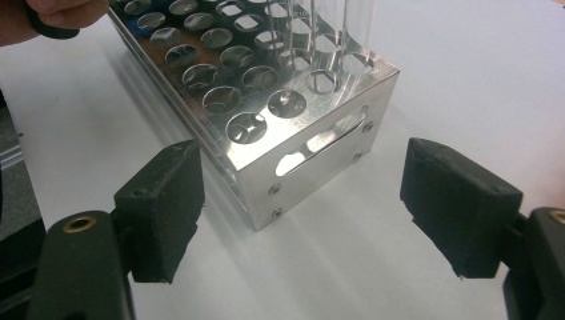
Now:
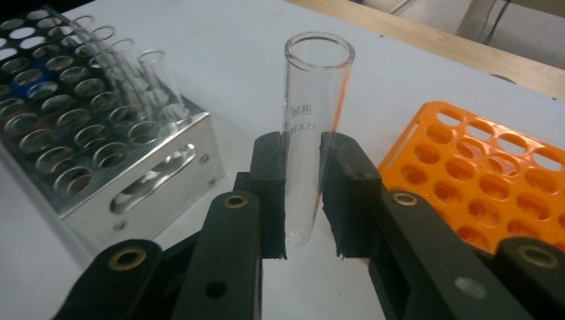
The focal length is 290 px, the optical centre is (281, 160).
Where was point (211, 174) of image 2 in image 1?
[363, 145]
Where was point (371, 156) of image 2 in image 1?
[564, 157]
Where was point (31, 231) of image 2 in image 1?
hidden
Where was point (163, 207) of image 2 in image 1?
[313, 175]
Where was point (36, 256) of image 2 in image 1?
hidden
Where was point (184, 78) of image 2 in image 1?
hidden
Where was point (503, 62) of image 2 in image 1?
out of view
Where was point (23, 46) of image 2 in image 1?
out of view
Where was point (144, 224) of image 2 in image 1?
[292, 191]
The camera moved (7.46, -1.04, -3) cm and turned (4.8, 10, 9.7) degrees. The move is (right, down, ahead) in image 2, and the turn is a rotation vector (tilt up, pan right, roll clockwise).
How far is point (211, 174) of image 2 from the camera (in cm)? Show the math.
Same point in image 1: (363, 145)
Lens distortion: small
Without the rotation = (363, 145) rotated by (-4.8, -10, -9.7) degrees = (309, 160)
Parallax in x = 309 - 211 = 98 px
Pixels from centre = 309 - 281 = 28 px
Depth = (focal length * move right - pixels from centre * move ahead) / parallax = (290 * 7.46 - 28 * (-3)) / 98 = (2163.4 - (-84)) / 98 = 2247.4 / 98 = 22.9 cm
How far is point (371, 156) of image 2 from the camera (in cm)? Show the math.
Same point in image 1: (564, 157)
Lens distortion: small
Without the rotation = (564, 157) rotated by (-4.8, -10, -9.7) degrees = (476, 143)
Parallax in x = 476 - 371 = 105 px
Pixels from centre = 476 - 281 = 195 px
Depth = (focal length * move right - pixels from centre * move ahead) / parallax = (290 * 7.46 - 195 * (-3)) / 105 = (2163.4 - (-585)) / 105 = 2748.4 / 105 = 26.2 cm
